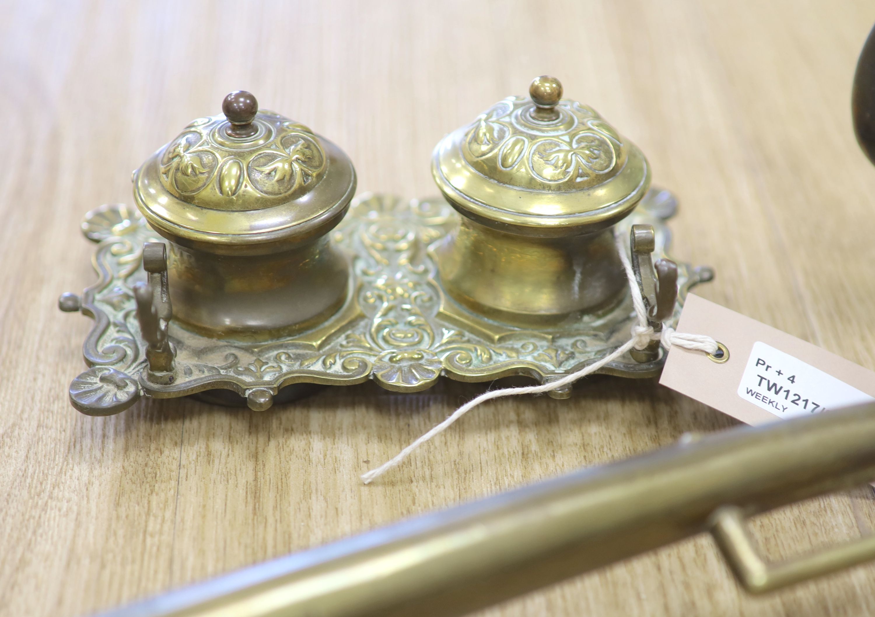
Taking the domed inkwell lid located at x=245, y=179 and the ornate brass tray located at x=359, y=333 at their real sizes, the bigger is the ornate brass tray.
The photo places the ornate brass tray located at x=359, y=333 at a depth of 39.8 centimeters.
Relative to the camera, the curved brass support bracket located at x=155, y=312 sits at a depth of 36.4 centimeters.
